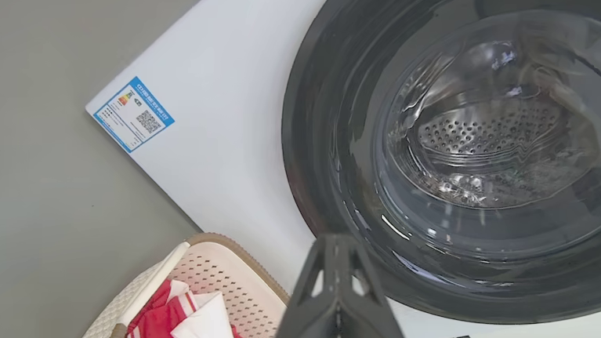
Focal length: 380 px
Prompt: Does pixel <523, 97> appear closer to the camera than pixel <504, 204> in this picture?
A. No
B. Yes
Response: B. Yes

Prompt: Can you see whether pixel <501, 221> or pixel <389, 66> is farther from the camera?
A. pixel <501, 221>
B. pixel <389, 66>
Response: A. pixel <501, 221>

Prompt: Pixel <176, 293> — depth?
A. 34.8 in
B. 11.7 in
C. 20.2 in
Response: C. 20.2 in

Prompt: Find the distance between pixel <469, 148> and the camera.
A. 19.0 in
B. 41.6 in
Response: A. 19.0 in

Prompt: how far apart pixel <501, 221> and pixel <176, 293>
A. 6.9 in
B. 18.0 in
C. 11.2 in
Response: B. 18.0 in

